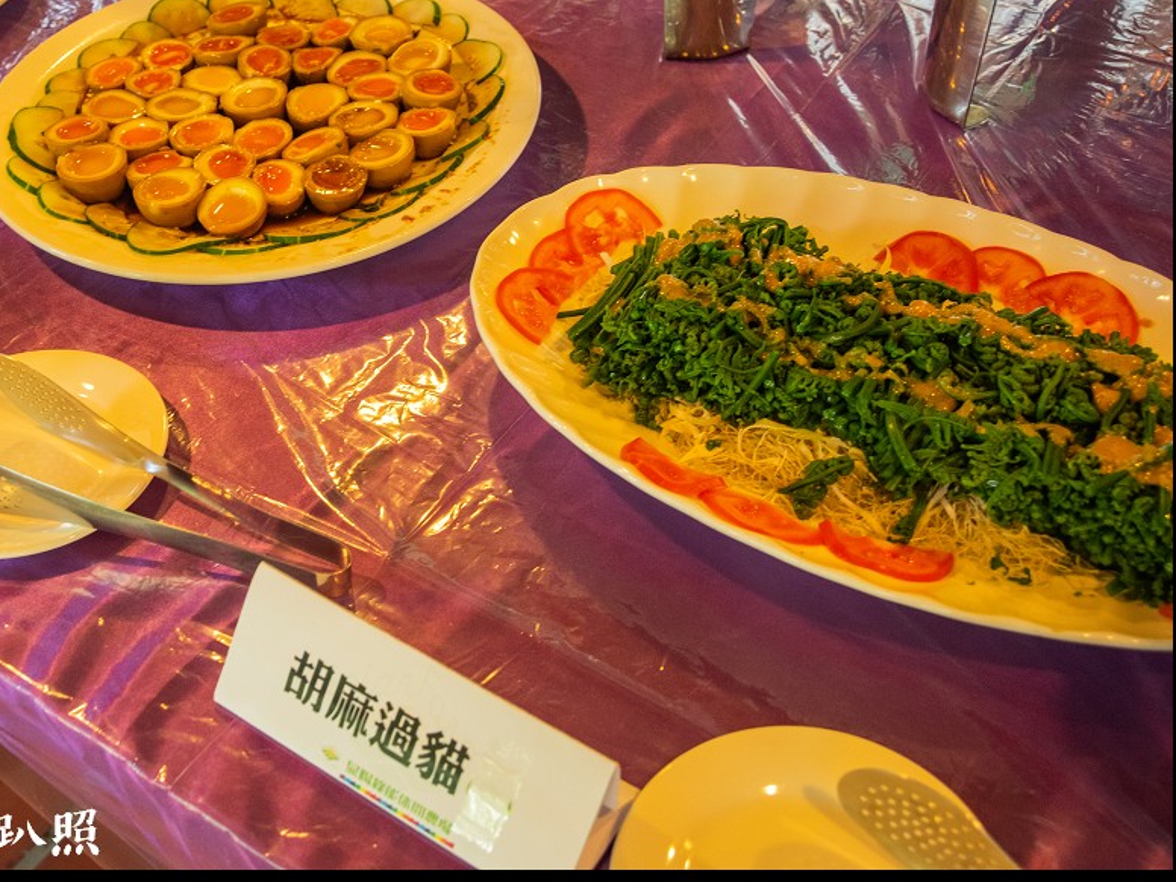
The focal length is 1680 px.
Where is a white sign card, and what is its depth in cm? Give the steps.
Position in the image: (414, 735)
Endpoints: (237, 629), (606, 846)
Size in pixels = sqrt((606 - 237)^2 + (846 - 629)^2) = 428 px
Physical size: about 18.6 cm
Depth = focal length * physical size / size in pixels = 1680 * 18.6 / 428 = 73.0 cm
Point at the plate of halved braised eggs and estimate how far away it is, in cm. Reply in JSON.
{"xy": [258, 123], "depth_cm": 110.5}
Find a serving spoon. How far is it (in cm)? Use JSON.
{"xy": [96, 514], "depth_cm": 84.1}
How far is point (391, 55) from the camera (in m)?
1.162
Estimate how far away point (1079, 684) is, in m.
0.779
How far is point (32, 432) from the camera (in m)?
0.923
